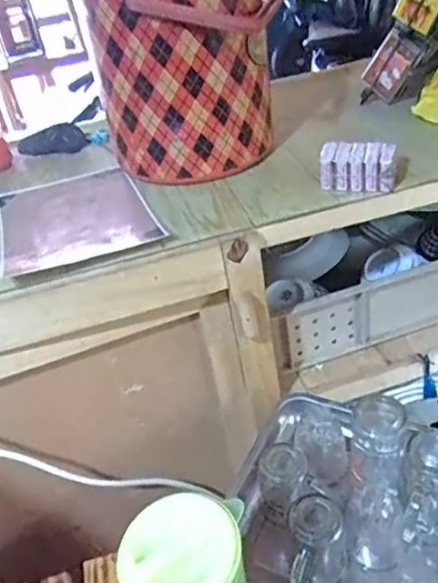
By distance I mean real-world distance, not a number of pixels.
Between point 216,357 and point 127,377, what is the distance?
0.468 feet

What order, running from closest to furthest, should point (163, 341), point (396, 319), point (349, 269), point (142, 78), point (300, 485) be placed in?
1. point (300, 485)
2. point (142, 78)
3. point (163, 341)
4. point (396, 319)
5. point (349, 269)

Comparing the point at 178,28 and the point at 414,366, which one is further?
the point at 414,366

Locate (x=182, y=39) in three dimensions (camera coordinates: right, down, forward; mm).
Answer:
(-50, -341, 762)

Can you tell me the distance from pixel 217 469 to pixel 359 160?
1.811 ft

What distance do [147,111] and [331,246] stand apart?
1.802 feet

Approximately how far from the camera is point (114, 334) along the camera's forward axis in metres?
0.810

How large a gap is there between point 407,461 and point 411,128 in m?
0.582

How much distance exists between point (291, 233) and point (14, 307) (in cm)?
37.2

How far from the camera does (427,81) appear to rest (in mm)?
975

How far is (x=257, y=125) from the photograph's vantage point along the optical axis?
884 mm

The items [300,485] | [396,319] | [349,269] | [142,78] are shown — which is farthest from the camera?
[349,269]

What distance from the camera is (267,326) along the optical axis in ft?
2.796

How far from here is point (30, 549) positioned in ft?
3.276

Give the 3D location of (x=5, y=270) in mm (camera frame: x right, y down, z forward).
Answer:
(-273, -28, 755)

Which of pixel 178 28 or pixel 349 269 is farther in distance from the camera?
pixel 349 269

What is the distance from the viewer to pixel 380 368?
3.288 feet

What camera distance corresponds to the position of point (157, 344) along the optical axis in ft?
2.990

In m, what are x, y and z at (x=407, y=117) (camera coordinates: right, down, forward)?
(0.329, -0.304, 0.979)

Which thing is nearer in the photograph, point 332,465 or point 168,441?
point 332,465

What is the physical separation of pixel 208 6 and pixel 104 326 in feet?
1.470

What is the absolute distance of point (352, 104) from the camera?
1057mm

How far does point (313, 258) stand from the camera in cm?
125.9
